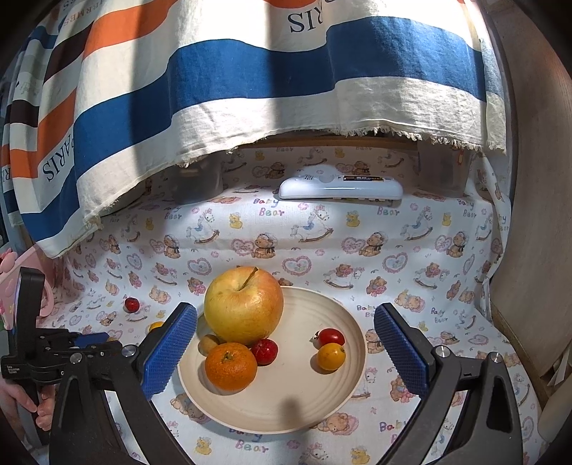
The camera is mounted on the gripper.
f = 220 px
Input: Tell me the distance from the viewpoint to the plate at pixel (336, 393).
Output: Its depth is about 161 millimeters.
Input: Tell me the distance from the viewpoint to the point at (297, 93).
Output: Its depth is about 227 millimeters.
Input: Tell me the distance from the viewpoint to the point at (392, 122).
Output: Its depth is about 147 millimeters.
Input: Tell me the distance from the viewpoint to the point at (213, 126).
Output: Its depth is about 160 millimeters.
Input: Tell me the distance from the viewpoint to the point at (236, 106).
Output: Its depth is about 166 millimeters.
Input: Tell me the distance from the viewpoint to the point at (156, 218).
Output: Its depth is about 261 millimeters.
